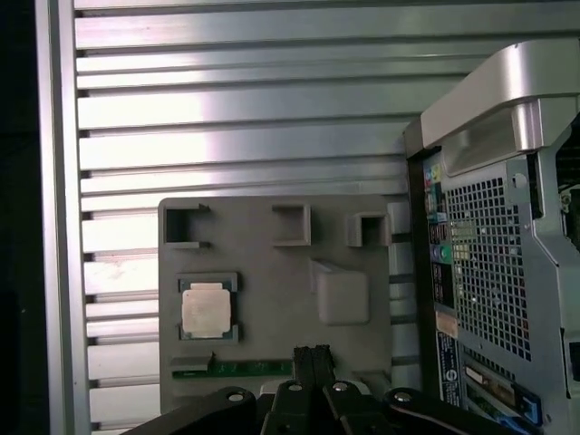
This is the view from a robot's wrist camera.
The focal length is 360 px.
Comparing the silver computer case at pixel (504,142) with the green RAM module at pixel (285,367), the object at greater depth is the green RAM module.
